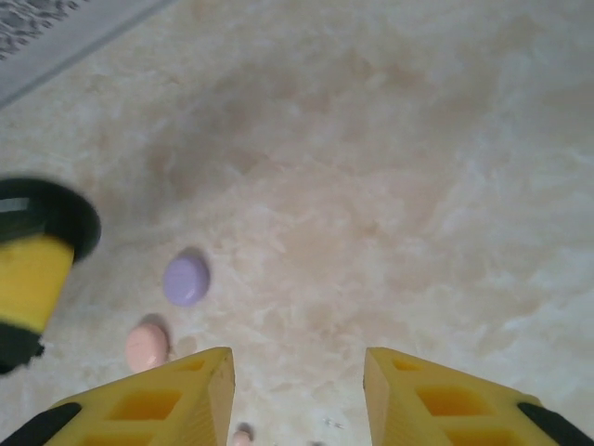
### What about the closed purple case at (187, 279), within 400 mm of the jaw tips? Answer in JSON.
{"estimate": true}

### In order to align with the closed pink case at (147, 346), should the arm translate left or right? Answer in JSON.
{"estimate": "left"}

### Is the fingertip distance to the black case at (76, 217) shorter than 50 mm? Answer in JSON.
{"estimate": false}

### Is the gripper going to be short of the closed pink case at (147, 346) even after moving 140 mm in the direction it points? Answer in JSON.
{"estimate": true}

